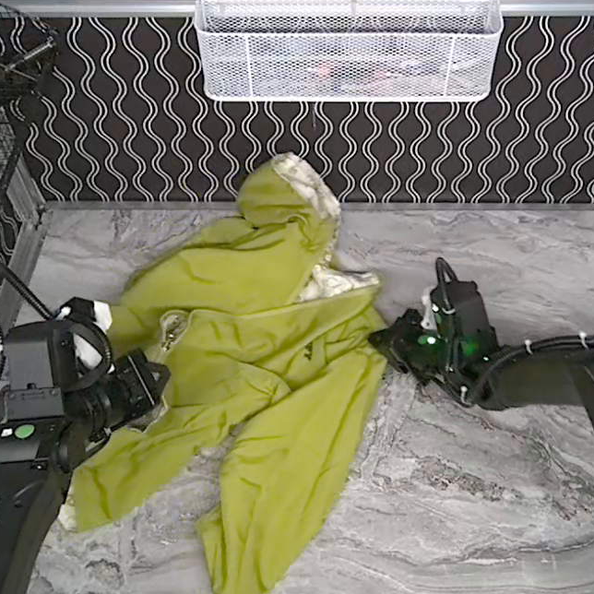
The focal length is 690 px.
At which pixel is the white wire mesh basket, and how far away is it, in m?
(433, 51), 0.960 m
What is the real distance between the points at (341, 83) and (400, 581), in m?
0.634
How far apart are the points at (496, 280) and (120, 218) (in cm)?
65.4
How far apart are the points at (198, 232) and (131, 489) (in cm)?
46.2
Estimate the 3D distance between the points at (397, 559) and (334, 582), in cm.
8.3
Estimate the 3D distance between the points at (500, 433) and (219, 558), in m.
0.412
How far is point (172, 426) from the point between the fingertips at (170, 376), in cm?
12.4
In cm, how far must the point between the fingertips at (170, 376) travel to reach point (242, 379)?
13.5
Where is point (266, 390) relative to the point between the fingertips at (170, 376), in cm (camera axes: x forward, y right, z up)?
11.0, 10.6, -3.4
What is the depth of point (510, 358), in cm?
74.7
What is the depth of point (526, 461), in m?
0.927
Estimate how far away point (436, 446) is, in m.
0.947
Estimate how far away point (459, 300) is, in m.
0.824
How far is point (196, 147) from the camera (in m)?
1.169
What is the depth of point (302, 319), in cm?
102.8
